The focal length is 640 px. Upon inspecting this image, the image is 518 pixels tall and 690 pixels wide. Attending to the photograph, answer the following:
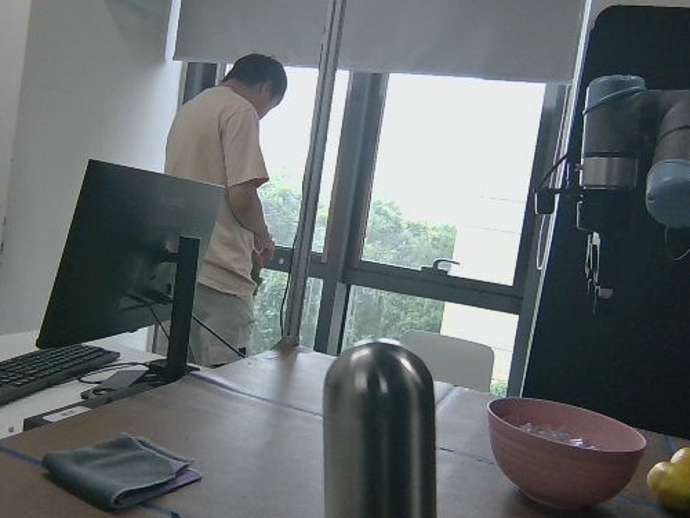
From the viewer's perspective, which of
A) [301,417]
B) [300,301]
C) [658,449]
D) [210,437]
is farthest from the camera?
[300,301]

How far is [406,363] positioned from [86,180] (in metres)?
0.995

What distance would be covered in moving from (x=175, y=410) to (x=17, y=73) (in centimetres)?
168.6

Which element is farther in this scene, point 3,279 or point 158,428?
point 3,279

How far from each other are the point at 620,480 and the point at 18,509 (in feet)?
2.148

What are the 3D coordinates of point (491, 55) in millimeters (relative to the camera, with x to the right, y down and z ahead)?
(561, -775, 2458)

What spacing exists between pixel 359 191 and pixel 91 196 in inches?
74.01

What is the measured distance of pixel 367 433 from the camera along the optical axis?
0.389 feet

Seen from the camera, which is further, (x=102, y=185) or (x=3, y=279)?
(x=3, y=279)

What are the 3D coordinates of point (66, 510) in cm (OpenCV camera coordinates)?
(-27.1, 24.5, 62.2)

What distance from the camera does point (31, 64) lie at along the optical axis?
2.181 metres

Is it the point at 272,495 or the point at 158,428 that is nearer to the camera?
the point at 272,495

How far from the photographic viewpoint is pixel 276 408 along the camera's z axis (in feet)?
3.367

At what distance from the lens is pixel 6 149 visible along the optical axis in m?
2.156

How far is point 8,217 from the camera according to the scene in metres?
2.194

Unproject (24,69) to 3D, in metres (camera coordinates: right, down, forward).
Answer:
(-1.084, -0.639, 2.149)

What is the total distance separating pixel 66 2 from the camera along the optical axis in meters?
2.282

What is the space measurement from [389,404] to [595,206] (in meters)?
0.847

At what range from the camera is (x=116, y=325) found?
1.211 meters

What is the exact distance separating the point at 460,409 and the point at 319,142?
0.647 metres

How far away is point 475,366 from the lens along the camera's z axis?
2.227 m

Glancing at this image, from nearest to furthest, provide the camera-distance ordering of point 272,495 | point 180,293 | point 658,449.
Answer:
point 272,495 → point 658,449 → point 180,293

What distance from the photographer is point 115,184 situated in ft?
3.545
